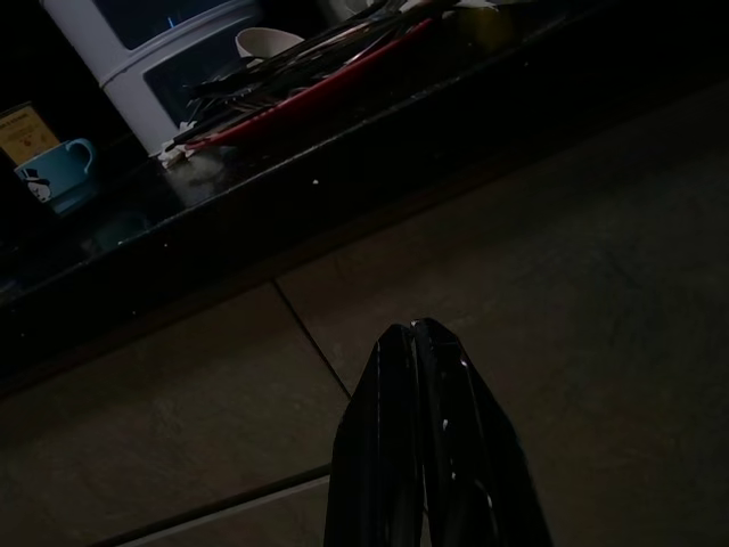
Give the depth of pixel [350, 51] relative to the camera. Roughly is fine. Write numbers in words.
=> Two hundred eighty millimetres.
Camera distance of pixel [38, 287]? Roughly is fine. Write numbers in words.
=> Two hundred sixty-five millimetres.
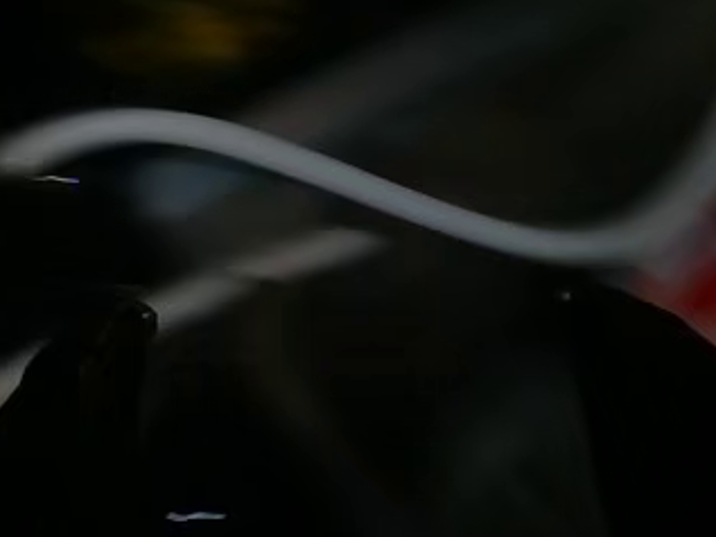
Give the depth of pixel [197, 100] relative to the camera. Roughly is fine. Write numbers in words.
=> Three hundred two millimetres.
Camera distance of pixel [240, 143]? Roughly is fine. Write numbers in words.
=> Two hundred eighty-two millimetres.
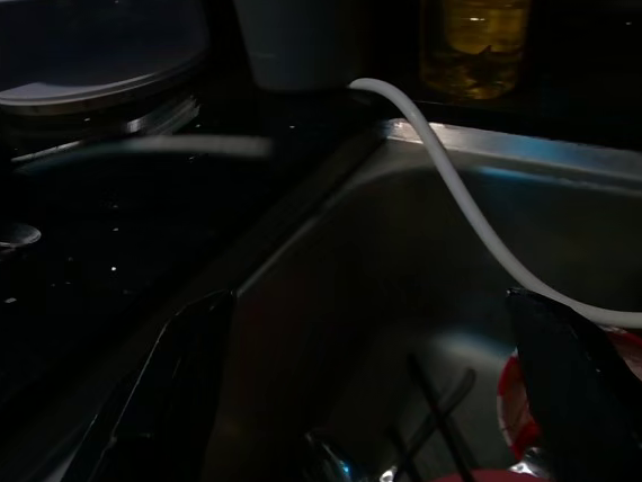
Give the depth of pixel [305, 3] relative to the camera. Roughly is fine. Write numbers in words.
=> Three hundred thirty-four millimetres.
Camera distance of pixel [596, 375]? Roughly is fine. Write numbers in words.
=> Seventy-three millimetres.
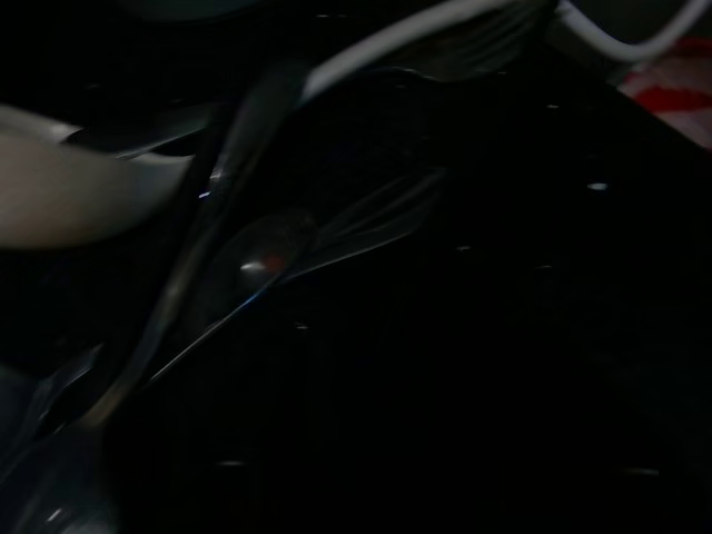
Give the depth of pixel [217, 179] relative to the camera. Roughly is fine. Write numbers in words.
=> One hundred twelve millimetres.
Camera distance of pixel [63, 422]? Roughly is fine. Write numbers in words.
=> One hundred millimetres.
